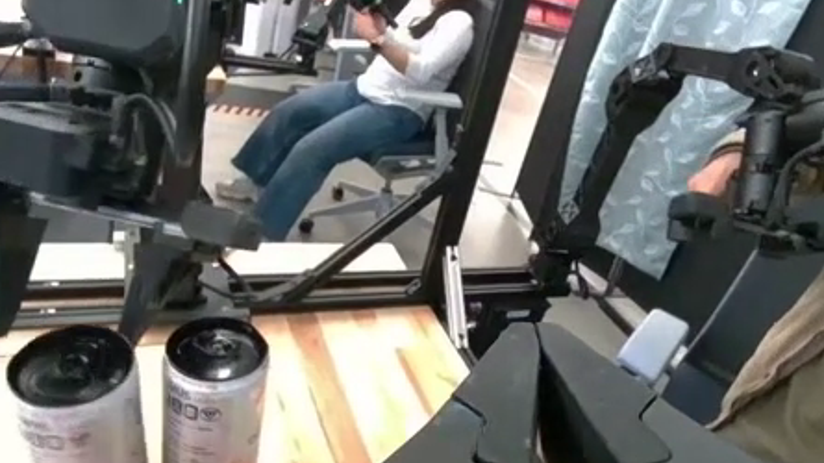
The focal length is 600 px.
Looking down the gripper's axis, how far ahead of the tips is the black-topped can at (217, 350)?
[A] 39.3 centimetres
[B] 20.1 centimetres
B
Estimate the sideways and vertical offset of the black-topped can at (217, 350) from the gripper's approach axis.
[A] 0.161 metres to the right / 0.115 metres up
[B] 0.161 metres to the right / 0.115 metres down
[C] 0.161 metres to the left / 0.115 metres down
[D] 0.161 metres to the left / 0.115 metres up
C
